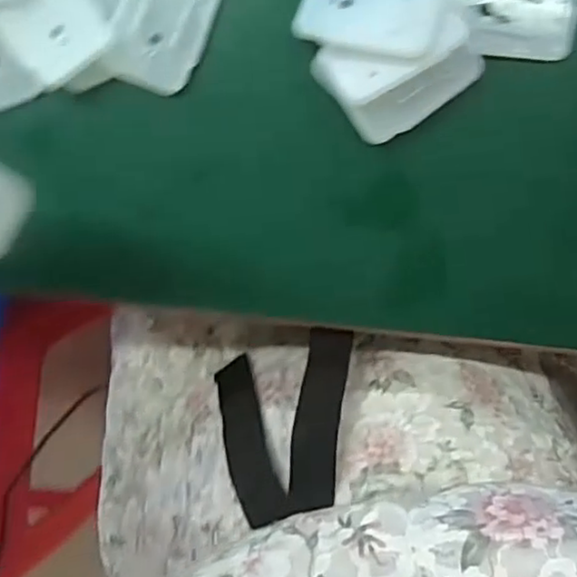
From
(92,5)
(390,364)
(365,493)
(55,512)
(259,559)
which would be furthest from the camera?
(55,512)

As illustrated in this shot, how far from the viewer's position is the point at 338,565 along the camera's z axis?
0.263 metres

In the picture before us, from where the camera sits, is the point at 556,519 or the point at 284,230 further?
the point at 284,230

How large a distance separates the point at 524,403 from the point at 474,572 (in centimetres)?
15.6

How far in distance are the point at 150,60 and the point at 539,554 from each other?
27.0 cm

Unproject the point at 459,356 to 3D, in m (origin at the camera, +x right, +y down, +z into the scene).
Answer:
(0.108, 0.040, 0.396)

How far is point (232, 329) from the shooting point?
46.3 centimetres

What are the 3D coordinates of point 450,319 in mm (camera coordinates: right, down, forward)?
(86, 15, 330)

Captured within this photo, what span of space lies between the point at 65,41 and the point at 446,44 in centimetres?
18.5

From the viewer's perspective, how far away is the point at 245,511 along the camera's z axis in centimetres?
35.6

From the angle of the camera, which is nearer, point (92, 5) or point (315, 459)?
point (92, 5)

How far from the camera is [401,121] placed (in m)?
0.301

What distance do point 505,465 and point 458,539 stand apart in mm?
104

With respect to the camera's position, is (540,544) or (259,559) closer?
(540,544)

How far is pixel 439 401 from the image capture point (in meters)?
0.361

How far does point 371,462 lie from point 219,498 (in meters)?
0.086

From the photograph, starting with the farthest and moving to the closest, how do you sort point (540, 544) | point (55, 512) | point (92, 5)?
point (55, 512) → point (92, 5) → point (540, 544)

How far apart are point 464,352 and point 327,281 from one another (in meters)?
0.117

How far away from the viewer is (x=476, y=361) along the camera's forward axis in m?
0.391

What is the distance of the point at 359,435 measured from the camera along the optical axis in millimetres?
354

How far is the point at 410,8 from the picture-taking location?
28.1 centimetres

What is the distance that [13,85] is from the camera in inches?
12.49

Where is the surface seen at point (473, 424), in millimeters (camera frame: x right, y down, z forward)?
(103, 71, 356)
